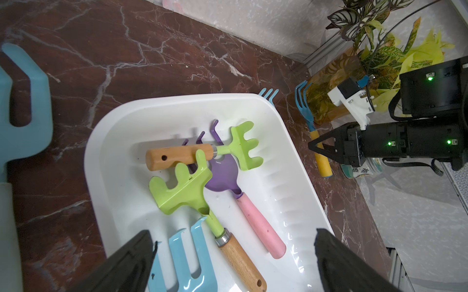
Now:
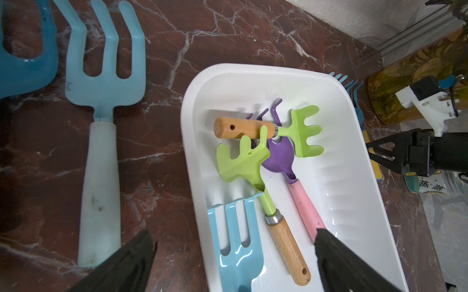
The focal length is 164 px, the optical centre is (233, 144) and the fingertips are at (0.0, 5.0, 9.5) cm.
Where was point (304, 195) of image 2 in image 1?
[251, 206]
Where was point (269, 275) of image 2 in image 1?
out of view
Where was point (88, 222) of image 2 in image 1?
out of view
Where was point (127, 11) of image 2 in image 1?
[15, 53]
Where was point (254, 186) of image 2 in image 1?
[198, 211]
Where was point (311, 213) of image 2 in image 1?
[260, 222]
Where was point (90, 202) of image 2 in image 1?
out of view
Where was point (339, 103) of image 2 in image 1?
[270, 117]
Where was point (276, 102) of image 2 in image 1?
[213, 123]
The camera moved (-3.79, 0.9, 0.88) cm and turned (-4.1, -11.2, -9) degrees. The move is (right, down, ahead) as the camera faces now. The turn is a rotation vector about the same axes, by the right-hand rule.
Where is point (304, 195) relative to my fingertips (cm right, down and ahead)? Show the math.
Match in image 1: (251, 206)
Lens distortion: small
Corrected for the turn = (251, 206) rotated by (4.1, 11.2, 9) degrees = (274, 199)
Parallax in x = 274 - 304 = -30 px
Pixels from centre = 274 - 233 = 41 px
Depth = (focal length * move right - pixels from centre * move ahead) / parallax = (164 * (-3.79) - 41 * 0.88) / (-30) = (-621.56 - 36.08) / (-30) = -657.64 / (-30) = 21.9 cm
Right of the camera ≈ 9.5 cm
Down from the camera ≈ 6.3 cm
From the fingertips = (right, down, depth) - fingertips = (9.5, 6.3, 21.9) - (0.0, 5.0, 9.5) = (9.5, 1.3, 12.4) cm
Between the fingers? no
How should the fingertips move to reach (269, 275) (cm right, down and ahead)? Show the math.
Match in image 1: out of view, so can't triangulate
Depth by eye ≈ 20.2 cm
Right of the camera ≈ 4.5 cm
Down from the camera ≈ 15.2 cm
From the fingertips = (right, down, depth) - fingertips = (4.5, 15.2, 20.2) - (0.0, 5.0, 9.5) = (4.5, 10.2, 10.7) cm
Between the fingers? no
